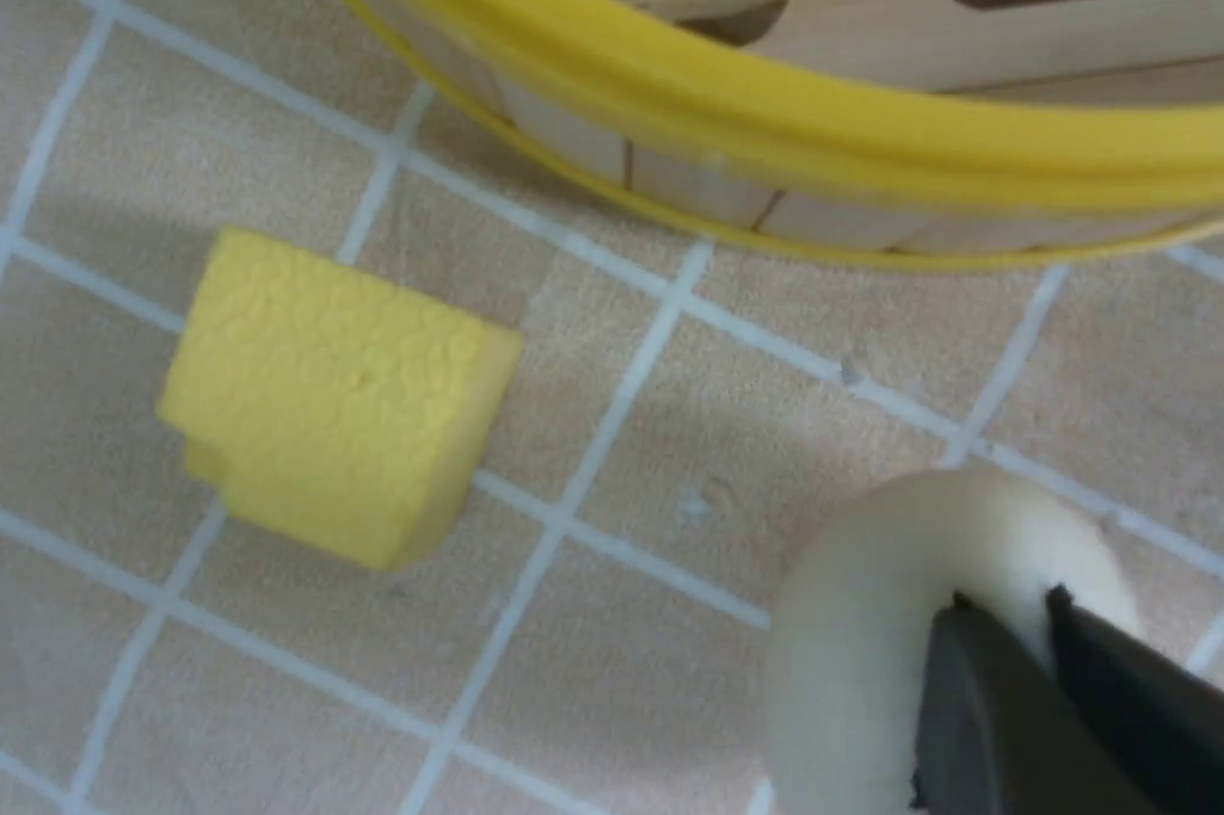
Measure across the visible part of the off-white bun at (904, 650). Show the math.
True size ~ 5.0 cm
Edges: (771, 779), (1060, 501)
Apparent size = sqrt((1060 - 771)**2 + (779 - 501)**2) = 401 px
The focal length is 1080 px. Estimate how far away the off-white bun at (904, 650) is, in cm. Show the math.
Distance = focal length * true size / apparent size = 1080 * 5.0 / 401 = 13.5 cm
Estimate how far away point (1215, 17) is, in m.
0.13
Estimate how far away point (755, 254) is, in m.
0.17
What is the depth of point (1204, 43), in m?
0.13
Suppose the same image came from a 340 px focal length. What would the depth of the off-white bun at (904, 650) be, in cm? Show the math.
Distance = focal length * true size / apparent size = 340 * 5.0 / 401 = 4.2 cm
